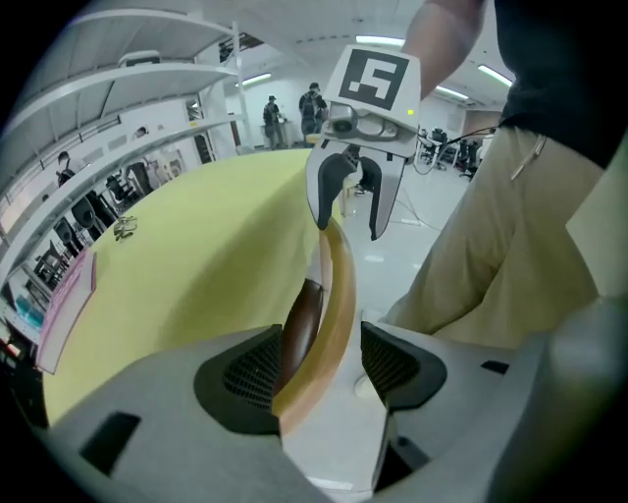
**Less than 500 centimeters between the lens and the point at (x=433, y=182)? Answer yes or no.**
Yes

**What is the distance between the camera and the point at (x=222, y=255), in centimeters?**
11.8 centimeters

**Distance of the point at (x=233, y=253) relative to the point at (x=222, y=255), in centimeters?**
1.2 centimeters

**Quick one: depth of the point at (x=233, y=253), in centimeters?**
12.9 centimeters

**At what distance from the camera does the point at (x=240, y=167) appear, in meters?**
0.322 meters

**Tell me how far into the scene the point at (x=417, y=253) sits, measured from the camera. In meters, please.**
1.207 meters

